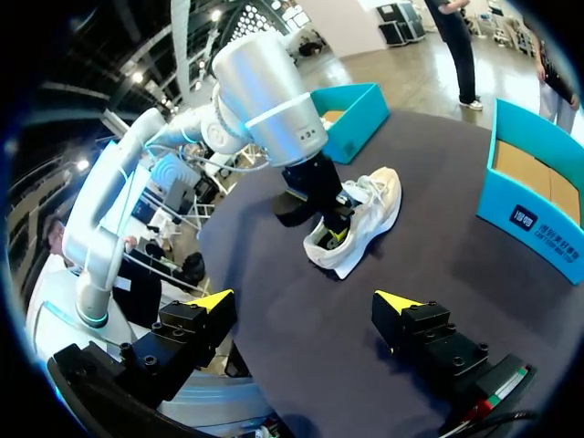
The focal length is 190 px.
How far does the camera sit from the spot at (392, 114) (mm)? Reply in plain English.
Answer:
Seen from the camera, the spot at (392, 114) lies at a depth of 583 millimeters.
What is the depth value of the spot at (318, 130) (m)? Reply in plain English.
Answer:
In this image, the depth of the spot at (318, 130) is roughly 0.231 meters.
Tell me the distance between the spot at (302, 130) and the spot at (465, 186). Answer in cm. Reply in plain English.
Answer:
The actual distance between the spot at (302, 130) and the spot at (465, 186) is close to 39.9 centimeters.
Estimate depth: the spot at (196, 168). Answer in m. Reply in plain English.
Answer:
The spot at (196, 168) appears at a camera distance of 3.038 meters.
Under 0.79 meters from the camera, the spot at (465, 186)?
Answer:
Yes
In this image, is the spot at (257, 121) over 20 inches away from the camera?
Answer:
No
